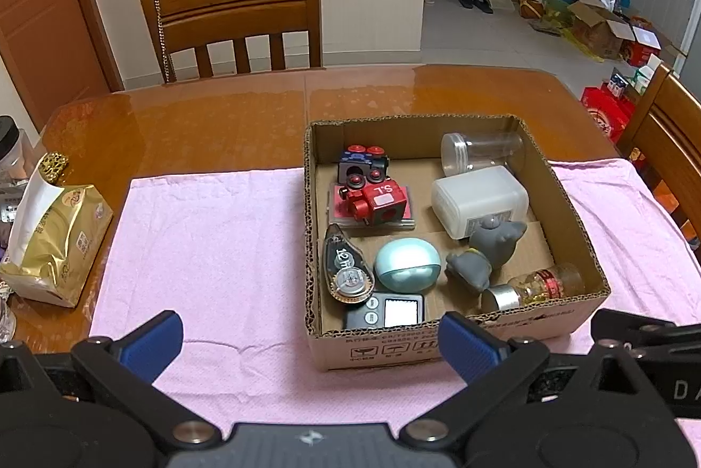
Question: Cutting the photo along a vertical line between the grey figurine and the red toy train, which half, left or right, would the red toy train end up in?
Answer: left

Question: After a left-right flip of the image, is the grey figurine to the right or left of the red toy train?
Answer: left

